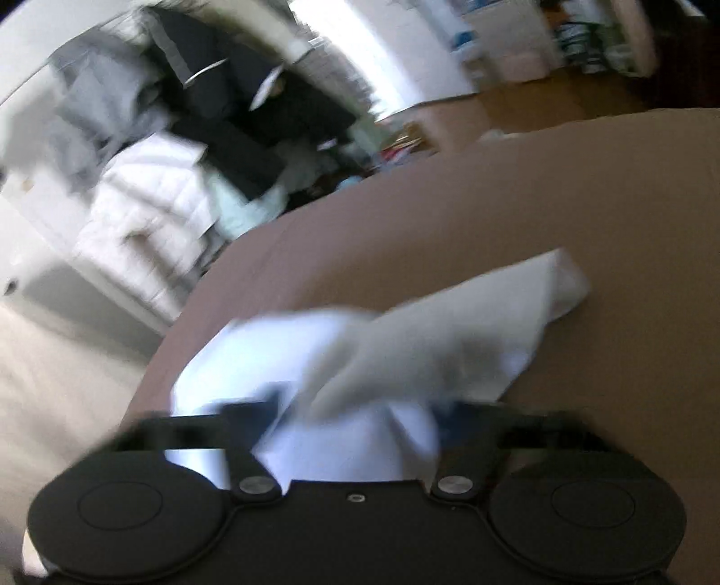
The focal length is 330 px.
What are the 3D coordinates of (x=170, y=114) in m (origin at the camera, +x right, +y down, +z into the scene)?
(-0.685, -0.717, 0.983)

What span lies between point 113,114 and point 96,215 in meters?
0.391

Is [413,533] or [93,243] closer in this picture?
[413,533]

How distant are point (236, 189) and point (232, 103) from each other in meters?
0.350

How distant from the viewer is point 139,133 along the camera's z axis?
93.1 centimetres

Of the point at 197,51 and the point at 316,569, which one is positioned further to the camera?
the point at 197,51

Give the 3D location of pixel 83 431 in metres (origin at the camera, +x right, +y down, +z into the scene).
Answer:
(-0.823, 0.393, 0.718)

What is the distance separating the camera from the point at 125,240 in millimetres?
919

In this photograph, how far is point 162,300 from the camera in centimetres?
102.6

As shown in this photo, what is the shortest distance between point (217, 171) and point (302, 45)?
2.225 feet

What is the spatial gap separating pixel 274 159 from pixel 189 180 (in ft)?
1.201

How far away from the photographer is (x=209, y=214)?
1088 millimetres

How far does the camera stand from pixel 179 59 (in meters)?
0.851

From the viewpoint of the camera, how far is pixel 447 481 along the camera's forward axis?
0.056m

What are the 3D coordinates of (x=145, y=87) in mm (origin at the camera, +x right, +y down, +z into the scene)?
(-738, -775, 835)

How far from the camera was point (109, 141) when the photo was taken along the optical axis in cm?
89.9

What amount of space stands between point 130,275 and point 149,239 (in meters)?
0.146

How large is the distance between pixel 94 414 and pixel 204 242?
0.728 meters

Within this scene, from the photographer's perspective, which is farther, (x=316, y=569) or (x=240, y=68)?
(x=240, y=68)

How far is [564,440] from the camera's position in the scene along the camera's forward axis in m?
0.068

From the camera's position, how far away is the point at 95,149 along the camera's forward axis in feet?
2.873
